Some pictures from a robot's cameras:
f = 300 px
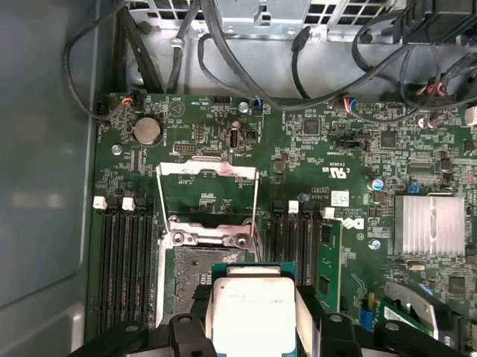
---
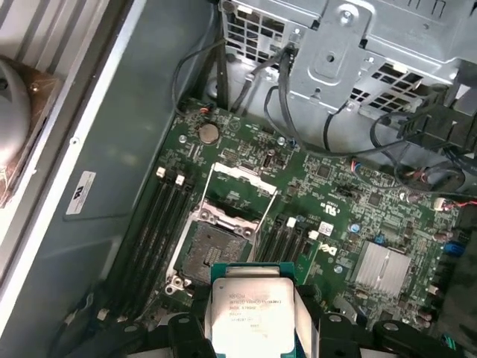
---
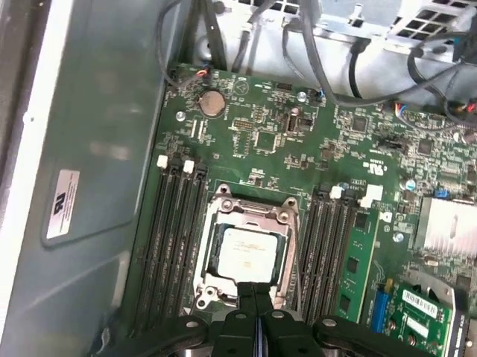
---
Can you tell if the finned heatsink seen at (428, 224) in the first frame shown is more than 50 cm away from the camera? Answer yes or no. No.
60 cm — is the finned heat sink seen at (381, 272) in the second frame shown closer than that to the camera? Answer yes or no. Yes.
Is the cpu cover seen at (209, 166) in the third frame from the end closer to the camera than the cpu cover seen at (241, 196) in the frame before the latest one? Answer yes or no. Yes.
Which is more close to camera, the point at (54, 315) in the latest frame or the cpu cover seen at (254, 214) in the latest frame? The point at (54, 315) in the latest frame.
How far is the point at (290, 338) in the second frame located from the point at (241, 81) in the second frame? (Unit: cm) About 25.9 cm.
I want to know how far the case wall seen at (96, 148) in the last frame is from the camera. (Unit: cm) About 15.0 cm.
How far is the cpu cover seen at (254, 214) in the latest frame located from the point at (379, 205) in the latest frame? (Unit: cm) About 10.4 cm.
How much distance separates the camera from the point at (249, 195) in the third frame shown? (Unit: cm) About 24.1 cm.
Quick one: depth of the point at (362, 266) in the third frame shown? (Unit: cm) About 21.3 cm.
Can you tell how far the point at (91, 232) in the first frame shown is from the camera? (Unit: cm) About 22.0 cm.
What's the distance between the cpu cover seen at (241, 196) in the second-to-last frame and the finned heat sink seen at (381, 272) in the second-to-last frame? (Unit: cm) About 15.5 cm.
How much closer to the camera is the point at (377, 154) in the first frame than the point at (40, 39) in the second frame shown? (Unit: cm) 12.0 cm.
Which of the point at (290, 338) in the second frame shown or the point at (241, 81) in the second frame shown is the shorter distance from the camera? The point at (290, 338) in the second frame shown.
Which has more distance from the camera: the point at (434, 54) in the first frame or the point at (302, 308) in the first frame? The point at (434, 54) in the first frame.
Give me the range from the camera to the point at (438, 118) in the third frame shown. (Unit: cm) About 24.6 cm.
